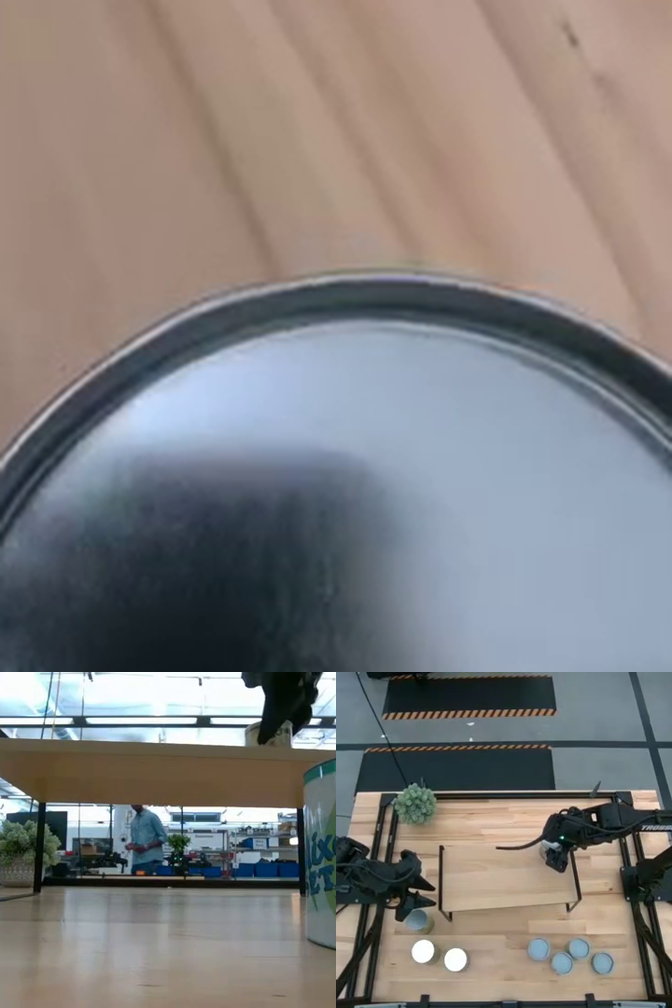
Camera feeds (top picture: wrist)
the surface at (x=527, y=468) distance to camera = 8.7 cm
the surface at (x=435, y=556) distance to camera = 8.5 cm
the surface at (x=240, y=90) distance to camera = 35.4 cm
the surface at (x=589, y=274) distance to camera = 36.1 cm
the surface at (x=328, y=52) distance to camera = 36.2 cm
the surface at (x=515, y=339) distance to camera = 9.0 cm
